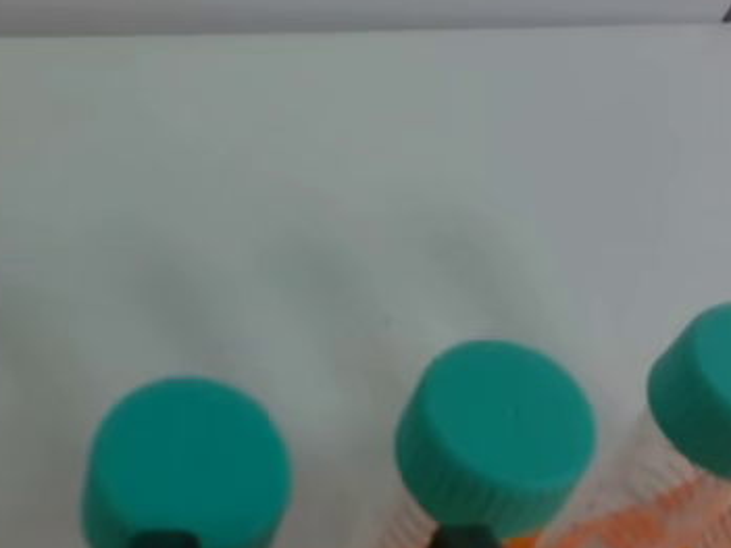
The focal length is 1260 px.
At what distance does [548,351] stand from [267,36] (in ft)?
0.456

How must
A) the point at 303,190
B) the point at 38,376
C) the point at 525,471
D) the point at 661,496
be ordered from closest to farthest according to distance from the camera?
the point at 525,471 < the point at 661,496 < the point at 38,376 < the point at 303,190

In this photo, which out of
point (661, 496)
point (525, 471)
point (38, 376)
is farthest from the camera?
point (38, 376)

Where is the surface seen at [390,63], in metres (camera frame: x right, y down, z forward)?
(0.008, -0.067, 0.406)

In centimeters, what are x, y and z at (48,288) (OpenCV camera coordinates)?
(-7.7, 0.4, 30.5)

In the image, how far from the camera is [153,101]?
363mm

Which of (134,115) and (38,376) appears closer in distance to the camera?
(38,376)

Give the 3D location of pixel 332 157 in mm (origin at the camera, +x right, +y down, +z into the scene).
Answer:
(-10, -34, 367)

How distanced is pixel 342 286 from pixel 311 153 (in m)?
0.052

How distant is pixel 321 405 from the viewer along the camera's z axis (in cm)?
30.3

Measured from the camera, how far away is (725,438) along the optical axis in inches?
6.20

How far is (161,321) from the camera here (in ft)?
1.009

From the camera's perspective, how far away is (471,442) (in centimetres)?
14.0

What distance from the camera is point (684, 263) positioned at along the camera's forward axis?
1.228 ft

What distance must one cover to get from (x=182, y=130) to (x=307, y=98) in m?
0.044

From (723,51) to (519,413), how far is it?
0.347 metres

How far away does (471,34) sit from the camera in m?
0.430

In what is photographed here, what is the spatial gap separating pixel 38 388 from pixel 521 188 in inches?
6.42

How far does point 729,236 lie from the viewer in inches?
15.29

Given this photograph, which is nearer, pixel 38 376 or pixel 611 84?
pixel 38 376

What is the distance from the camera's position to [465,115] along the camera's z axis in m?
0.398

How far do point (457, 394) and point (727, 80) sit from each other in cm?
33.5
